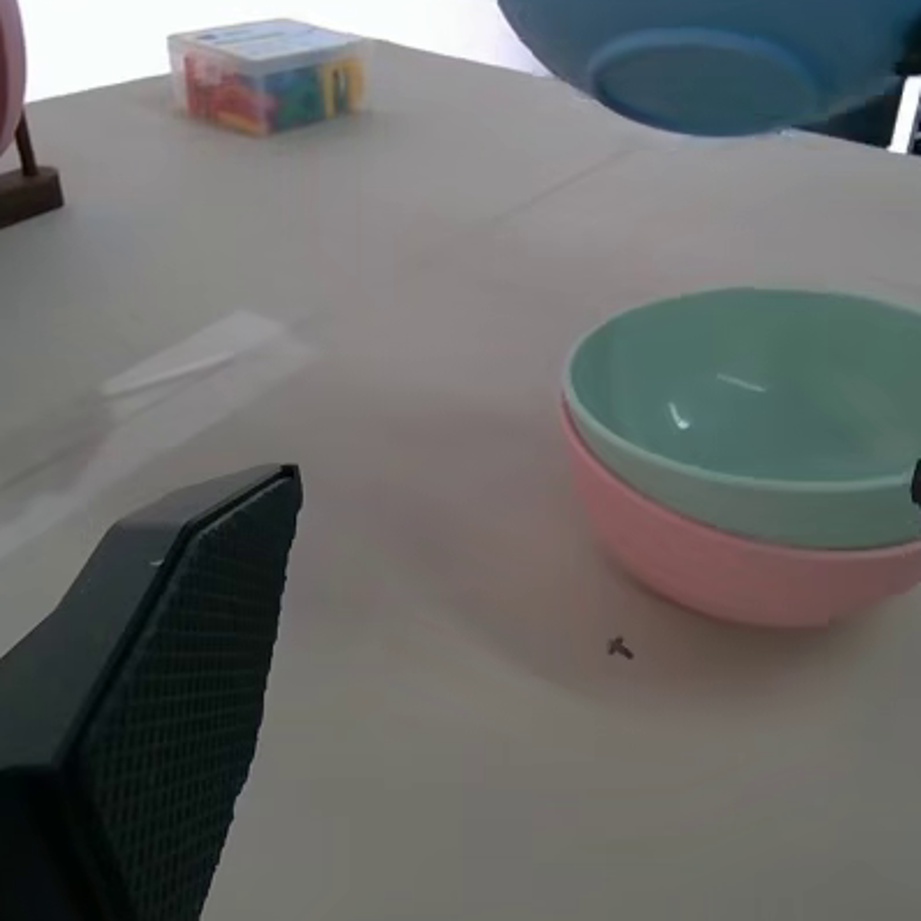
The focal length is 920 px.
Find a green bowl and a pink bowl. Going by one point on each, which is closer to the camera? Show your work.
Green bowl: at (776, 415), depth ≈ 33.1 cm
Pink bowl: at (725, 577), depth ≈ 24.4 cm
Comparison: 24.4 < 33.1
Answer: pink bowl
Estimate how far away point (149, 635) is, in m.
0.07
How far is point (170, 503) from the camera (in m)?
0.09
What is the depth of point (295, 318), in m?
0.44
